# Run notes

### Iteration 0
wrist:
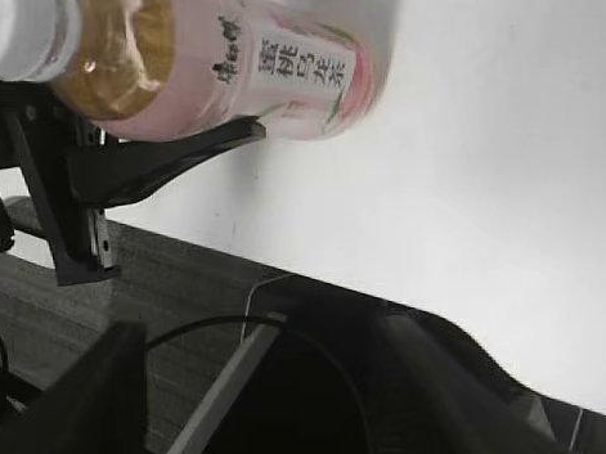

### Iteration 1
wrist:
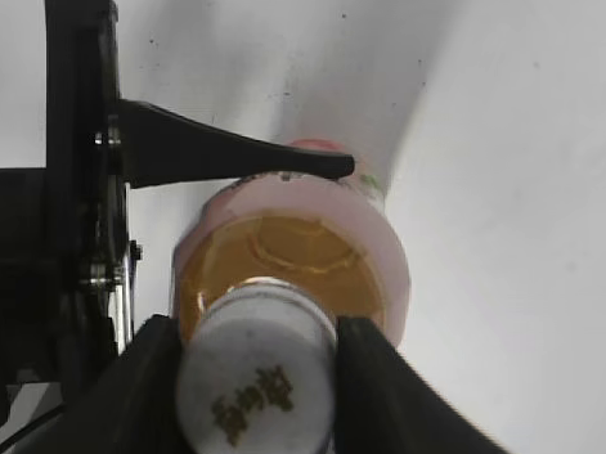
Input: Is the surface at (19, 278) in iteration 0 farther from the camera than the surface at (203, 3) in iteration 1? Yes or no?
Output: Yes
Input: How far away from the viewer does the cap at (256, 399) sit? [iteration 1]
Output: About 4.3 in
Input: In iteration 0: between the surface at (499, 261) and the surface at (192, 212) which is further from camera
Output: The surface at (192, 212)
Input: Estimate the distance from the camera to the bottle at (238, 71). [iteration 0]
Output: About 7.8 in
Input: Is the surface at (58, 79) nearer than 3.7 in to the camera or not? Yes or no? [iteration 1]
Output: No
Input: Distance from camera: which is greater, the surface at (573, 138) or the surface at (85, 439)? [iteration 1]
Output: The surface at (573, 138)
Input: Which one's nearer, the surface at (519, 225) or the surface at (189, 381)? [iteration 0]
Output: The surface at (519, 225)
